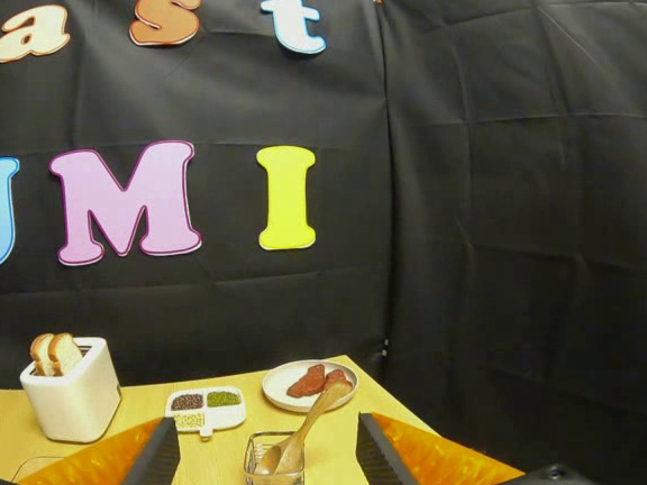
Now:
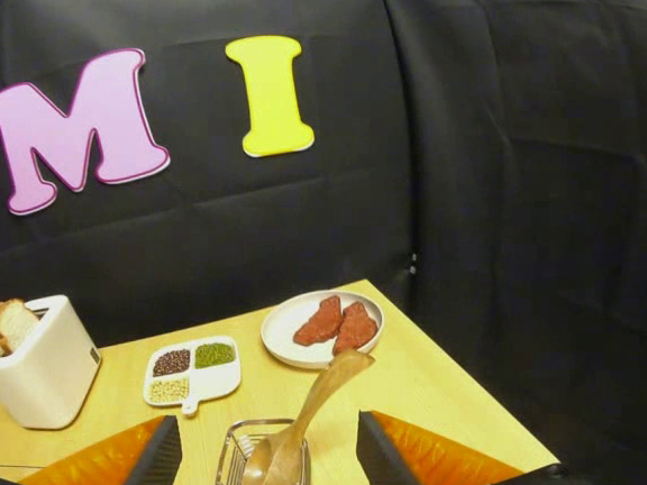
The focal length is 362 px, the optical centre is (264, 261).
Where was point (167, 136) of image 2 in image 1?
[202, 223]
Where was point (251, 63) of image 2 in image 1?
[274, 169]
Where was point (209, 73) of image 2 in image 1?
[241, 173]
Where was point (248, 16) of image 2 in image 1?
[278, 125]
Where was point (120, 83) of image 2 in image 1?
[172, 171]
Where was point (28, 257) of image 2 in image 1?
[66, 302]
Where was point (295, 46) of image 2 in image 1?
[311, 157]
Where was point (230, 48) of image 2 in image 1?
[260, 154]
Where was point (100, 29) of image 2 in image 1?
[159, 114]
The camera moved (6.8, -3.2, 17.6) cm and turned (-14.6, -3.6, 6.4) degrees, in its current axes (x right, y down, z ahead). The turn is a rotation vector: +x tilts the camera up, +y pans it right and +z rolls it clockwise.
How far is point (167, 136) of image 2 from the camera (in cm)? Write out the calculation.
In image 1: (202, 223)
Lens distortion: too large to triangulate
Depth by eye ≈ 65.6 cm
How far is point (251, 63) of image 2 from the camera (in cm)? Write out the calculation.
In image 1: (274, 169)
Lens distortion: too large to triangulate
Depth by eye ≈ 66.0 cm
